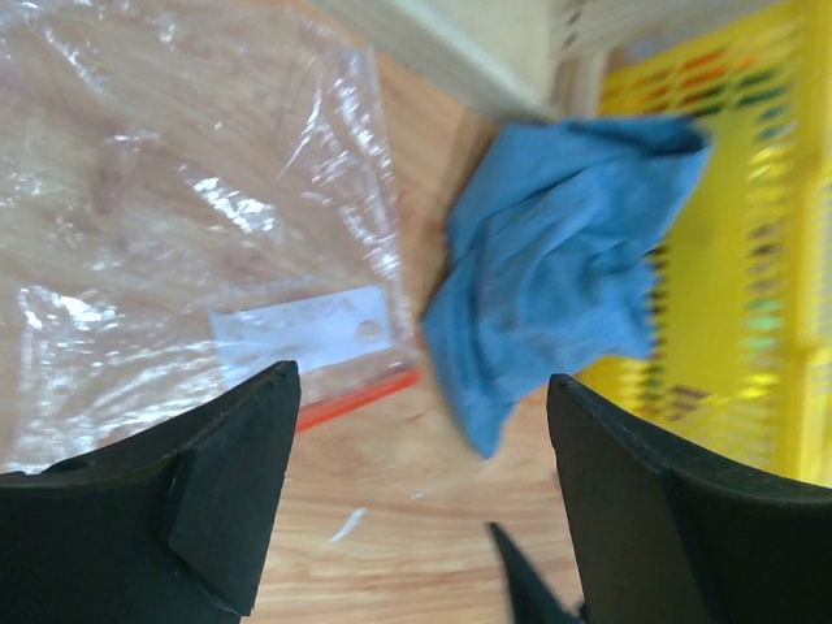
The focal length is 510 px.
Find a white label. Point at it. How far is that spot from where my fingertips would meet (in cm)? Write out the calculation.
Where the fingertips would meet: at (421, 379), depth ≈ 14.9 cm
White label: at (328, 330), depth ≈ 37.2 cm
Forward = object depth − fingertip depth = 37.2 − 14.9 = 22.3 cm
Right of the fingertips ≈ -6.9 cm
Down from the fingertips ≈ -0.8 cm
Total distance = √(forward² + right² + down²) = √(22.3² + (-6.9)² + (-0.8)²) = 23.4 cm
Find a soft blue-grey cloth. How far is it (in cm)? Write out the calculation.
Location: (564, 207)
Edge pixels: (450, 248), (646, 306)
Size in the image = √((646 − 450)² + (306 − 248)²) = 204 px
Real size ≈ 16.6 cm
Distance from the camera = focal length × real size / size in the image = 510 × 16.6 / 204 = 41.5 cm
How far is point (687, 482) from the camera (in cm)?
7.1
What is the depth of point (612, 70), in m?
0.519
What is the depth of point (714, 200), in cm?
45.1
